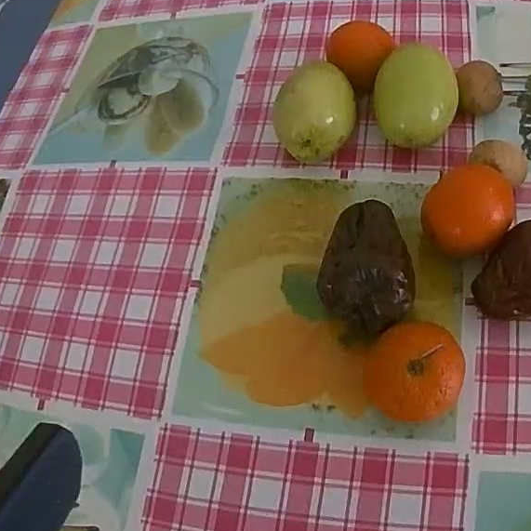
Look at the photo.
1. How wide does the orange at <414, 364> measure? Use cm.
Something like 3.6 cm.
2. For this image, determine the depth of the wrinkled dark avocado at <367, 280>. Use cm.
Maybe 21.1 cm.
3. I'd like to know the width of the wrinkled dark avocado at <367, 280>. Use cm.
Around 3.8 cm, I'd say.
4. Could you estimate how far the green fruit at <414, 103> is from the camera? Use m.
About 0.245 m.
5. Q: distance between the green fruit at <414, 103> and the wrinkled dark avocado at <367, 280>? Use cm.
roughly 8.8 cm
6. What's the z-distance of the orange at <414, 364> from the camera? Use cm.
The orange at <414, 364> sits about 19.5 cm away.
